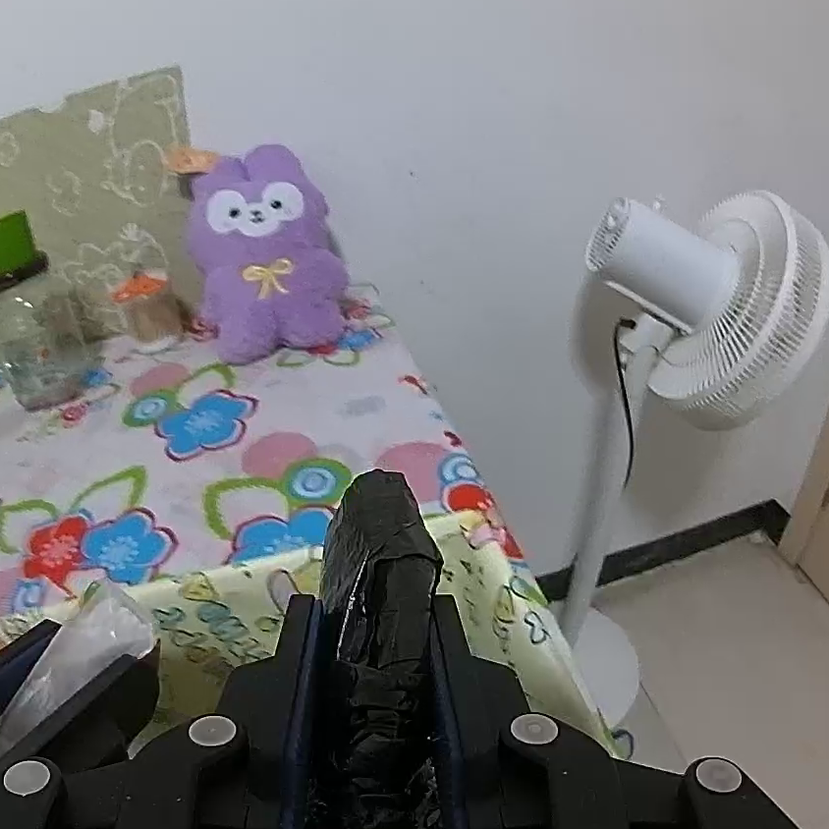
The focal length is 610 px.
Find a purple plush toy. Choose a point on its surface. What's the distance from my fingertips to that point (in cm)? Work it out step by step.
Where the fingertips would meet: pixel (373, 629), depth ≈ 12.9 cm
Purple plush toy: pixel (266, 260), depth ≈ 51.2 cm
Forward = object depth - fingertip depth = 51.2 - 12.9 = 38.3 cm
Right of the fingertips ≈ -9.2 cm
Down from the fingertips ≈ -21.6 cm
Distance = √(forward² + right² + down²) = √(38.3² + (-9.2)² + (-21.6)²) = 44.9 cm
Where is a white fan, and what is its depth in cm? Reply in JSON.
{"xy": [736, 296], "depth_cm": 52.9}
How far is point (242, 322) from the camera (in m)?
0.517
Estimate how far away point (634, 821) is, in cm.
6.4
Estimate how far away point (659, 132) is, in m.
0.620
